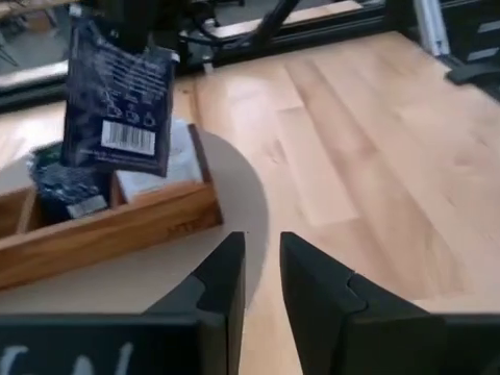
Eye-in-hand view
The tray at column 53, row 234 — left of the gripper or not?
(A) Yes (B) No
(A)
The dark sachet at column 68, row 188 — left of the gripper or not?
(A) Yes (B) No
(A)
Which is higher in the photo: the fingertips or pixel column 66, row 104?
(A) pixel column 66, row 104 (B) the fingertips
(A)
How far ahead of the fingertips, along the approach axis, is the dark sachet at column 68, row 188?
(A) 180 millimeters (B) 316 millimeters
(A)
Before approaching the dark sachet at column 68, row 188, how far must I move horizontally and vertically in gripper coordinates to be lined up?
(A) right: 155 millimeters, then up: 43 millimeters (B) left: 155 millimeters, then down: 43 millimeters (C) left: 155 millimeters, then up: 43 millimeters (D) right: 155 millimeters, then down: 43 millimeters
(B)
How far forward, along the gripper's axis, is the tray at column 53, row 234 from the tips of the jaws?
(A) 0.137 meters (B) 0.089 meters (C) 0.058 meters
(A)
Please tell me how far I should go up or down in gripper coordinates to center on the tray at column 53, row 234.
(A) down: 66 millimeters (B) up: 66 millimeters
(A)
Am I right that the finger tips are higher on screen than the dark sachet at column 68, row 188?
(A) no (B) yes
(A)
